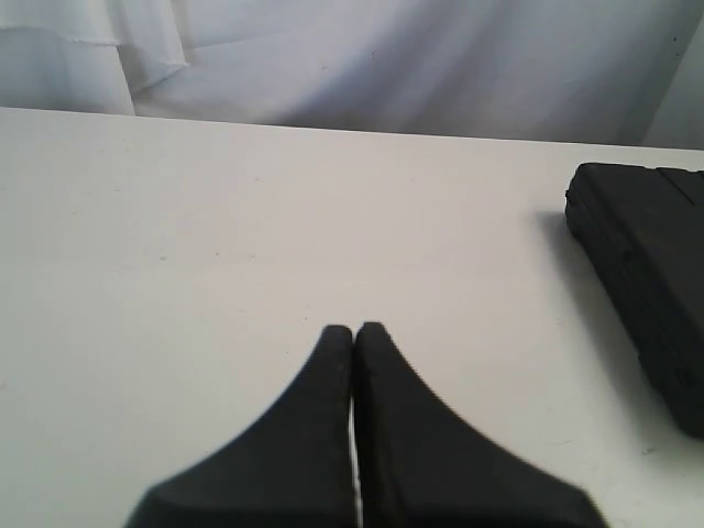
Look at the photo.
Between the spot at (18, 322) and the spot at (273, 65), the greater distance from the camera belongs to the spot at (273, 65).
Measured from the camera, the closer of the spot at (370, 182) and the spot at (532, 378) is the spot at (532, 378).
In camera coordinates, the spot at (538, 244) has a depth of 19.2 in.
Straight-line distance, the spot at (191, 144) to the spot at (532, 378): 18.0 in.
